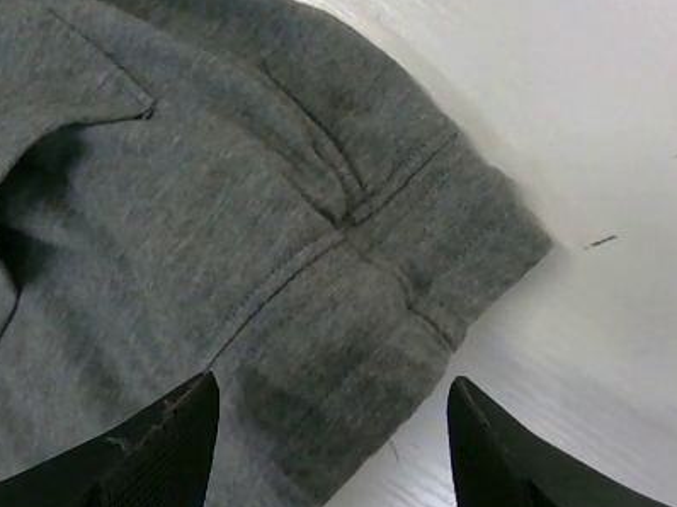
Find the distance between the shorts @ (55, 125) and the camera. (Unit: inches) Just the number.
7.5
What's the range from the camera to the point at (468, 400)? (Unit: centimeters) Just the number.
12.5
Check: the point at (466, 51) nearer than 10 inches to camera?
Yes.
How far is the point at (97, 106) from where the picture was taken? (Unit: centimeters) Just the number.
19.8
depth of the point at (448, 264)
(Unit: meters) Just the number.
0.203
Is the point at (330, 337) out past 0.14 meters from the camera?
Yes.
